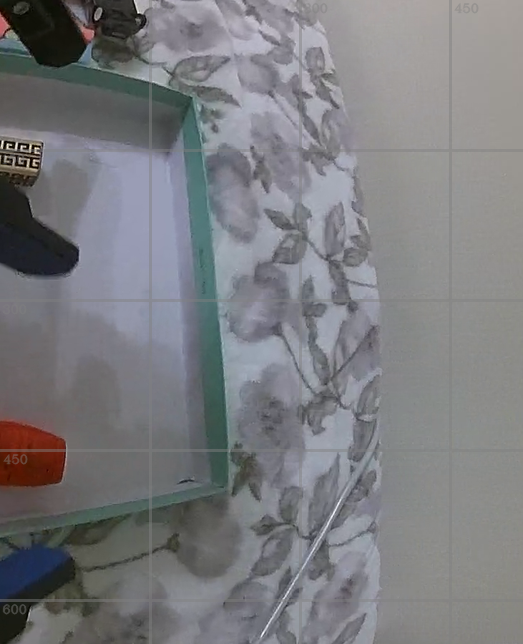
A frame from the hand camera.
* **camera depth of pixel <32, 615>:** 15.5 centimetres
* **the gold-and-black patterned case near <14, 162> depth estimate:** 17.9 centimetres
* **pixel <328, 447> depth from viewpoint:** 30.9 centimetres
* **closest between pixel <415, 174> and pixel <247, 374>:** Pixel <247, 374>
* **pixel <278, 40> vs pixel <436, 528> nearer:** Pixel <436, 528>
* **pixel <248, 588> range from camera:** 24.3 centimetres
